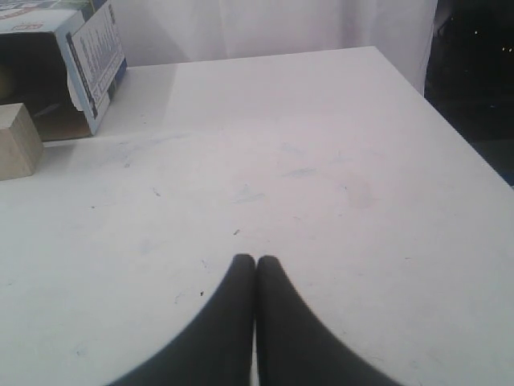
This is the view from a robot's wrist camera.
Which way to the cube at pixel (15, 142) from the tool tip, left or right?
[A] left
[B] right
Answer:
[A] left
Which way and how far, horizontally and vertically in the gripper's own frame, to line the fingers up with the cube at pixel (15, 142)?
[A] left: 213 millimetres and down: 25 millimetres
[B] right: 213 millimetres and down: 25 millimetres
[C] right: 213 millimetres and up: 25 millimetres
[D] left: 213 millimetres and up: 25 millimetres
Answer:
[A] left: 213 millimetres and down: 25 millimetres
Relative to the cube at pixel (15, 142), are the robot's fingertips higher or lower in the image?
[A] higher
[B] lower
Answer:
[B] lower
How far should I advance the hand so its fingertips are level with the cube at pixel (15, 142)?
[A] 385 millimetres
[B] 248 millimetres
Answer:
[B] 248 millimetres
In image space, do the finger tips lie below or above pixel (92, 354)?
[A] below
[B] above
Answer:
[B] above
